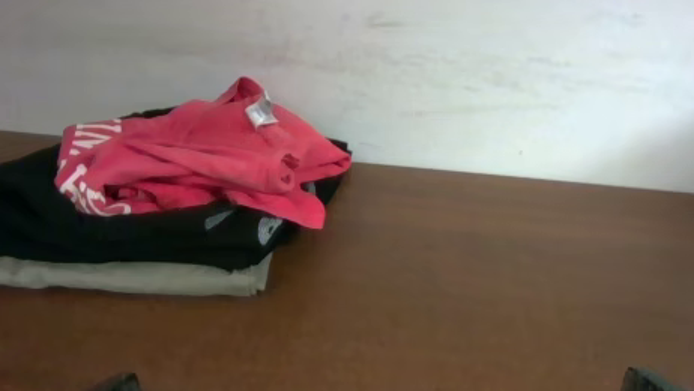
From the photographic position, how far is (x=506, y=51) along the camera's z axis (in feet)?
1.830

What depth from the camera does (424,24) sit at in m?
0.558

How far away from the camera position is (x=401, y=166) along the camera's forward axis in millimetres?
638

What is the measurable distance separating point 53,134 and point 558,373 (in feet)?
2.235

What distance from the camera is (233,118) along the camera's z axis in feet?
1.635

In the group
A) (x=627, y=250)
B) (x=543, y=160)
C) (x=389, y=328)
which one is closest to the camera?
(x=389, y=328)

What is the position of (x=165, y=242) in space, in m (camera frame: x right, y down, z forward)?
(-0.137, 0.036, 0.380)

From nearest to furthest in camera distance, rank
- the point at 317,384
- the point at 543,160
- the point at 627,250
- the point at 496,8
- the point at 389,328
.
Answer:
the point at 317,384 < the point at 389,328 < the point at 627,250 < the point at 496,8 < the point at 543,160

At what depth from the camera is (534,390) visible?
1.016 feet

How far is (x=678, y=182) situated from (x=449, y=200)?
0.310 meters

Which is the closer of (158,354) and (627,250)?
(158,354)

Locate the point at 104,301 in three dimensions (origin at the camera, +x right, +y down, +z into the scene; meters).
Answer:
(-0.185, 0.082, 0.383)

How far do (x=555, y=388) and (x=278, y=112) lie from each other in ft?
1.260

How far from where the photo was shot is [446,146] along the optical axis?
2.027ft

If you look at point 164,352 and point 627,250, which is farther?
point 627,250

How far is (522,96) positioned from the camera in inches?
22.71

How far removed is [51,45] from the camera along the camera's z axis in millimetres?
632

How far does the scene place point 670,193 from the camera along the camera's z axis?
599 millimetres

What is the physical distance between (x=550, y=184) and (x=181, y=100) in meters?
0.482

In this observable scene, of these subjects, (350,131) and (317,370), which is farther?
(350,131)

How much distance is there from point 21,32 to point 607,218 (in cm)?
72.8

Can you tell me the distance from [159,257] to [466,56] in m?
0.395

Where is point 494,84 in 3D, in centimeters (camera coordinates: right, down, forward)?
(17.6, -13.1, 57.5)
